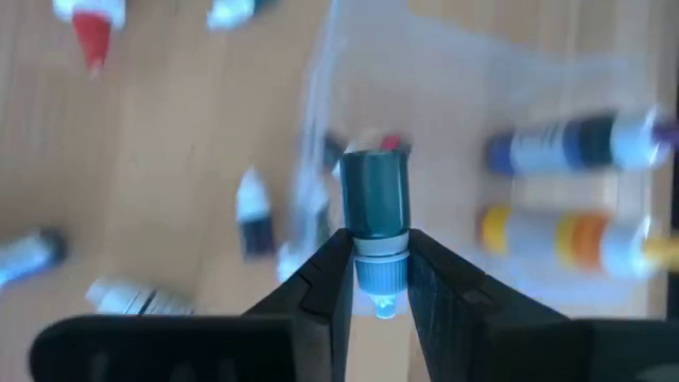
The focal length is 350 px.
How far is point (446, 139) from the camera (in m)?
0.25
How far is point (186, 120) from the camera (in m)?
0.19
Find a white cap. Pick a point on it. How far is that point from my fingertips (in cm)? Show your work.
Where the fingertips would meet: at (372, 250), depth ~ 10.9 cm
White cap: at (253, 207), depth ~ 18.4 cm
Forward = object depth - fingertip depth = 18.4 - 10.9 = 7.5 cm
Right of the fingertips ~ -5.7 cm
Down from the fingertips ~ -1.0 cm
Total distance = sqrt(forward**2 + right**2 + down**2) = sqrt(7.5**2 + (-5.7)**2 + (-1.0)**2) = 9.5 cm
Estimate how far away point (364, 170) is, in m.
0.09
